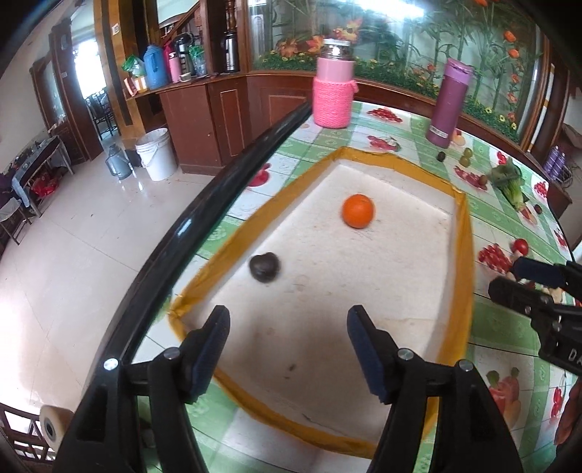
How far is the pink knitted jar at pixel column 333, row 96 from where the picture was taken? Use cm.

33.0 cm

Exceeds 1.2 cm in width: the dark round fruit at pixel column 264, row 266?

yes

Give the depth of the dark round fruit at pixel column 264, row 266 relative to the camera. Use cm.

18.0 cm

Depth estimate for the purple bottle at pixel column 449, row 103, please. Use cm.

30.1 cm

